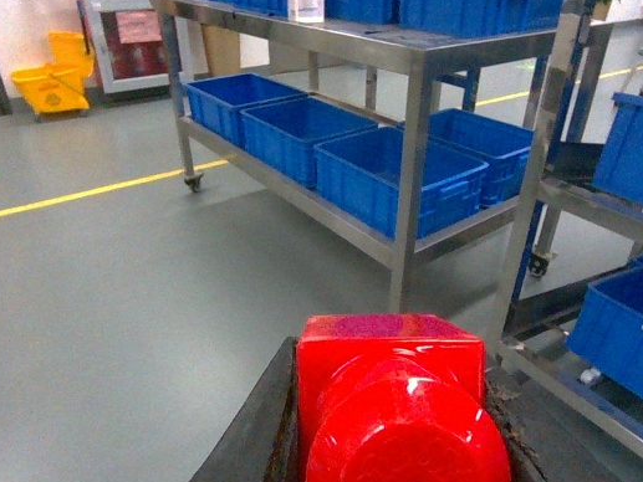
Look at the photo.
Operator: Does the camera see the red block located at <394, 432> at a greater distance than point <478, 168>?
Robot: no
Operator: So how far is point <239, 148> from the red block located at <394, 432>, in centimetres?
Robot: Roughly 193.0 cm.
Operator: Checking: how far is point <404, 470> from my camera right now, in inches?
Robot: Approximately 2.6 in.
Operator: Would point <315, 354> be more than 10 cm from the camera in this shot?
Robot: no
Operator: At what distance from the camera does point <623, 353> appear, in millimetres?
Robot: Approximately 1051 mm.
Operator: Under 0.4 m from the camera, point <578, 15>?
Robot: no
